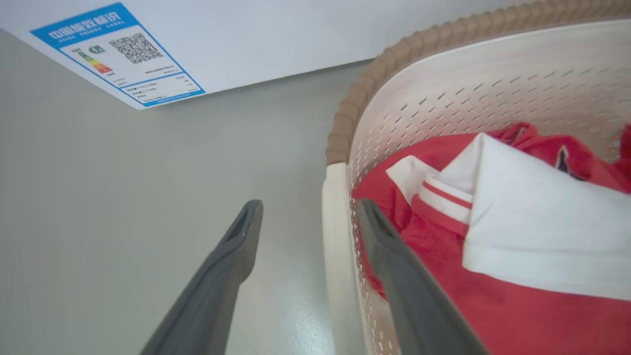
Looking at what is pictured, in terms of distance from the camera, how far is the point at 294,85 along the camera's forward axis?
11.07 inches

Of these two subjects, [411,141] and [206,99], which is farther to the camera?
[206,99]

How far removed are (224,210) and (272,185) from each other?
0.061m

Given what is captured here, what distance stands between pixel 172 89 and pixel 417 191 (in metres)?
0.254

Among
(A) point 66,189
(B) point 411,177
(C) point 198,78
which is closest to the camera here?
(B) point 411,177

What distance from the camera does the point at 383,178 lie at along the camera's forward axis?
0.619ft

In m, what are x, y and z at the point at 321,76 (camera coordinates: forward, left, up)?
(0.277, -0.008, 0.129)

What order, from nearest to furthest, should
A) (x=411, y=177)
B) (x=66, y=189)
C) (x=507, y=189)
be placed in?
(x=507, y=189), (x=411, y=177), (x=66, y=189)

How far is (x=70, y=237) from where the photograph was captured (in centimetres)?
27.7

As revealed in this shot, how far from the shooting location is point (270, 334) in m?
0.250

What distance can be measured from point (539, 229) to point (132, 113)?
40.8 centimetres

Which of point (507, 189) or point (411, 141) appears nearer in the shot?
point (507, 189)

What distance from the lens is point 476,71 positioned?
0.481ft

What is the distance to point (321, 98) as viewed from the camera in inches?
10.84

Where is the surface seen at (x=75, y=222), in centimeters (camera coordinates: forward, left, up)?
(27.9, 29.1, -4.3)

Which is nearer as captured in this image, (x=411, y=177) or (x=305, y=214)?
(x=411, y=177)

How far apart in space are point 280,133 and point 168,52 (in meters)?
0.126

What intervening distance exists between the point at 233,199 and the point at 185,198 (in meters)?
0.057

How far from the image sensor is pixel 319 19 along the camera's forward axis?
0.187 metres

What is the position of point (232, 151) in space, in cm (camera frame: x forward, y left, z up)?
(27.8, 9.4, 4.2)

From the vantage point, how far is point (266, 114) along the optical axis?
0.281m

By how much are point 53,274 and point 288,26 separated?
0.384 m

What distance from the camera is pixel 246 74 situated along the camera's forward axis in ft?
0.791
